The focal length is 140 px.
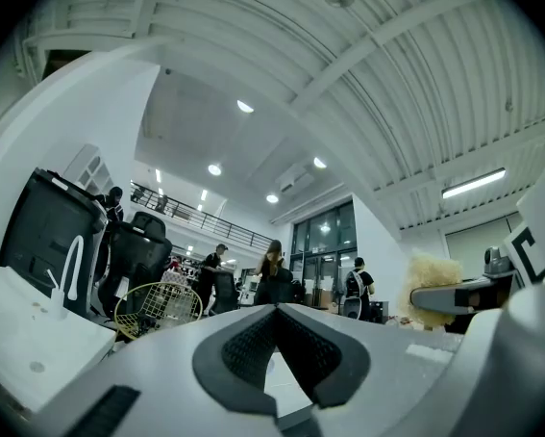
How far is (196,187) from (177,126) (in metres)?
2.58

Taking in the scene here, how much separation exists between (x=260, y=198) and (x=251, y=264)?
10.402 feet

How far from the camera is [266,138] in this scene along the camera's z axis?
4669 millimetres

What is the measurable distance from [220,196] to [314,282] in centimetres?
537.9

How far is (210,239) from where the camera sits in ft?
18.74

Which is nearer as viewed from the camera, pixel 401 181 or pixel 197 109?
pixel 401 181

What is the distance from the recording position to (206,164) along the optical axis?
579.1 cm

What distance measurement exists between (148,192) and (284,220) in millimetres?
6190

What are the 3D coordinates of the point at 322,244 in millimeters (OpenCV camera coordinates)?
(1914, 1001, 5314)

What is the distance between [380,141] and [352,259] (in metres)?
3.74

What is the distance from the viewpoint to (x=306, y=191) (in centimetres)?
615.3

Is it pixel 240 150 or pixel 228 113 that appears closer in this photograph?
pixel 228 113

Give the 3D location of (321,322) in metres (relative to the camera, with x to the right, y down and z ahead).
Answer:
(0.026, 0.055, 0.064)

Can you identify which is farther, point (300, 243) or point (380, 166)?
point (300, 243)

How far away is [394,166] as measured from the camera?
1687mm

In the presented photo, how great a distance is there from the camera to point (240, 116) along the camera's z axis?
4.13 meters

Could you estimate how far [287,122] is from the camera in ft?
4.44

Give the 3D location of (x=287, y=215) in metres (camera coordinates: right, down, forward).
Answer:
(0.719, -0.162, 6.799)

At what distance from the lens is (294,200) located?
6.73m

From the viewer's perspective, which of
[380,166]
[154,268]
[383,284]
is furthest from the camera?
[383,284]

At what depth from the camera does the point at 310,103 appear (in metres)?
1.21

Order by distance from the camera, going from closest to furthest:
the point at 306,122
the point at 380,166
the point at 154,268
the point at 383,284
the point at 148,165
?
1. the point at 154,268
2. the point at 306,122
3. the point at 380,166
4. the point at 383,284
5. the point at 148,165

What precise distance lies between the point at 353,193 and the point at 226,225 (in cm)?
529.6
